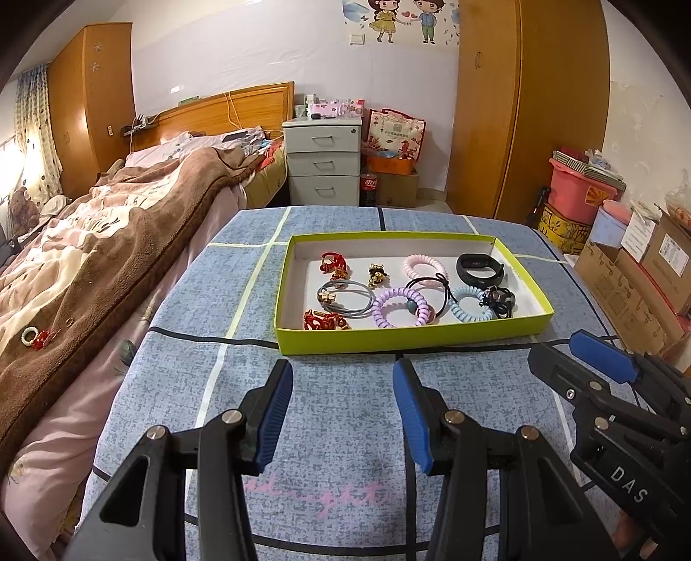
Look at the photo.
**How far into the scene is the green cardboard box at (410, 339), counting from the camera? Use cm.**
21.3

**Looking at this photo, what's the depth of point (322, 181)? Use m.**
1.325

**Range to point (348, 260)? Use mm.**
324

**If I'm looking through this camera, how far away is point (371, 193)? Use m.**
1.516

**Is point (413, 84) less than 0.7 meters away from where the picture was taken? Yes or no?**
No

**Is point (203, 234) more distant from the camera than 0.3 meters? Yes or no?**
Yes

